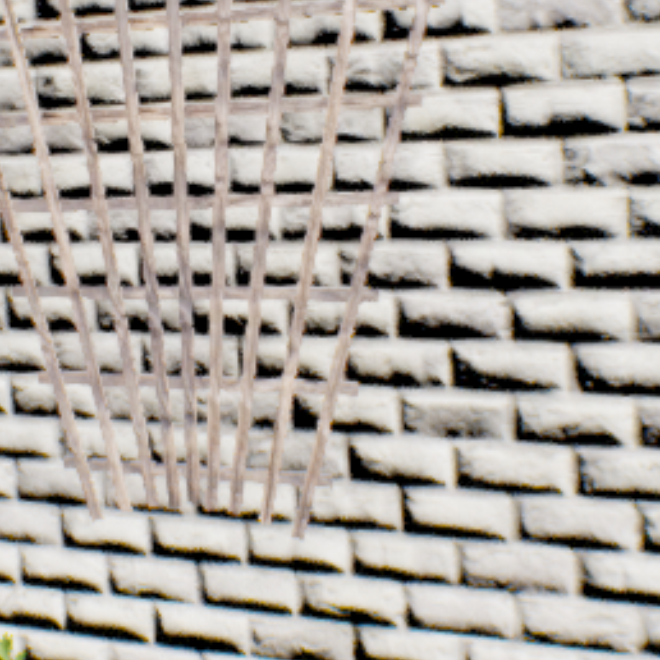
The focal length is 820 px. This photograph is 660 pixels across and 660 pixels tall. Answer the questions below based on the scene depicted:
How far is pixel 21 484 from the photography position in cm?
224

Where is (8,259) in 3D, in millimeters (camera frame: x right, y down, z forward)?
(-862, -184, 2098)

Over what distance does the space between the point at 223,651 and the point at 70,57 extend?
156cm

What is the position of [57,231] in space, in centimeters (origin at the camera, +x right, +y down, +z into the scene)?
(-71, -25, 203)

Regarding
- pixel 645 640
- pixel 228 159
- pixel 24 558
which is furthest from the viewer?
pixel 24 558

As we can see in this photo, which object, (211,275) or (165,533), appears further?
(165,533)

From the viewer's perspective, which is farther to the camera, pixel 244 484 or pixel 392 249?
pixel 244 484

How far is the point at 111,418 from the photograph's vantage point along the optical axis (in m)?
2.16

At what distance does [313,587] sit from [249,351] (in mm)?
603

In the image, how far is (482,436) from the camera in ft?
6.76

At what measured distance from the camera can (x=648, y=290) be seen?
194 centimetres

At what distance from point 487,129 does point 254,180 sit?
21.9 inches

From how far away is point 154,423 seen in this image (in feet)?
7.06

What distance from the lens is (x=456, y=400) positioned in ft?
6.72

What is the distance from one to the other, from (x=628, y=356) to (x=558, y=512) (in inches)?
15.4

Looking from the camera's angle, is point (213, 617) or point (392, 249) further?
point (213, 617)

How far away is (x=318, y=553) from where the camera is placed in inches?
85.8

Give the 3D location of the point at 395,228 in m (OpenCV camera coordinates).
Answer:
(0.14, -0.25, 1.97)

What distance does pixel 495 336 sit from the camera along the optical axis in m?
2.00

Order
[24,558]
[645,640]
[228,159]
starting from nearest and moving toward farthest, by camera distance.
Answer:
[228,159] → [645,640] → [24,558]

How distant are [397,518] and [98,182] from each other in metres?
1.09

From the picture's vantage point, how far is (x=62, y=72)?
6.45 feet

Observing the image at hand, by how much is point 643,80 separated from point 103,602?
185cm
